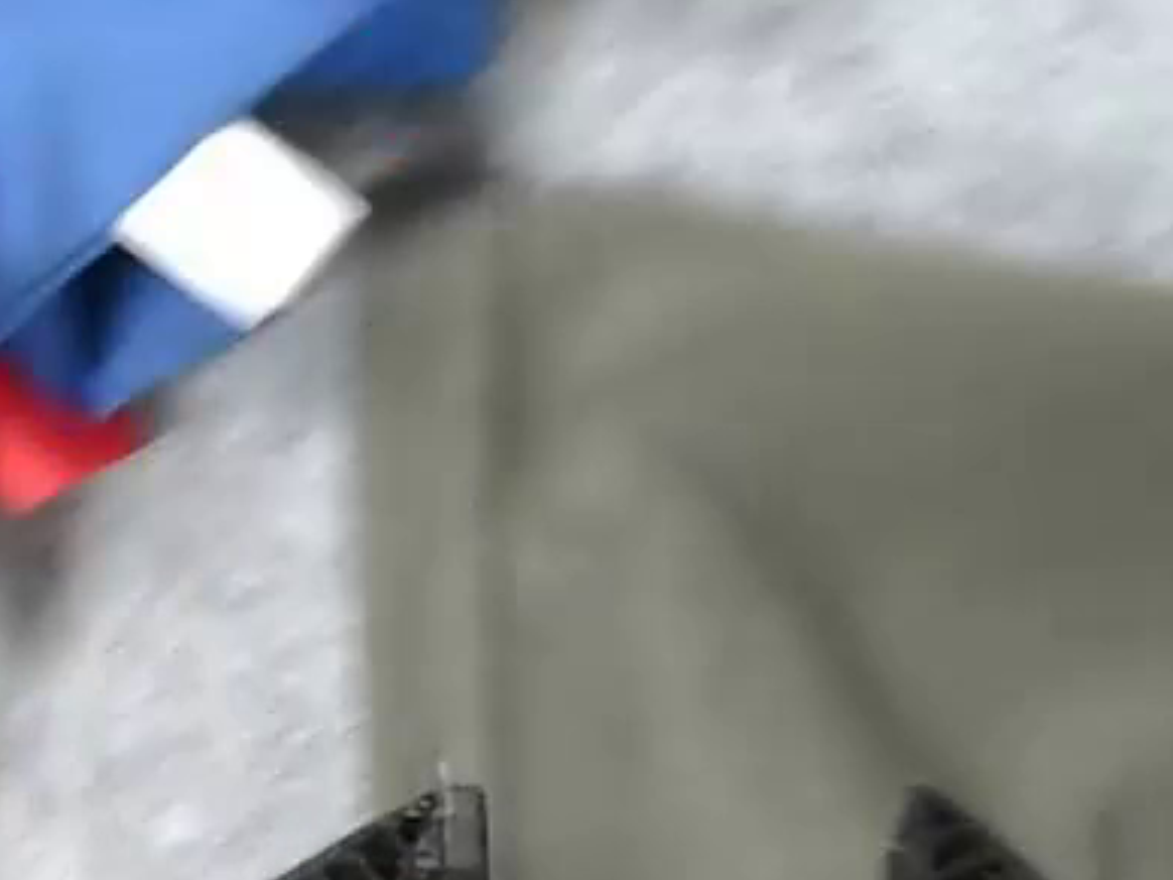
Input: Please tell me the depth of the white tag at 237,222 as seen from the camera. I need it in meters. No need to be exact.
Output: Estimated at 0.13 meters.
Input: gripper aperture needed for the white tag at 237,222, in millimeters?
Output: Around 16 millimeters across.
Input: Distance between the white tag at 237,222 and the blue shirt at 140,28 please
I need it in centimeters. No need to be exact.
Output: About 2 centimeters, straight-line.
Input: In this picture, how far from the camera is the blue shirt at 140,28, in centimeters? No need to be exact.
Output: The blue shirt at 140,28 sits about 12 centimeters away.
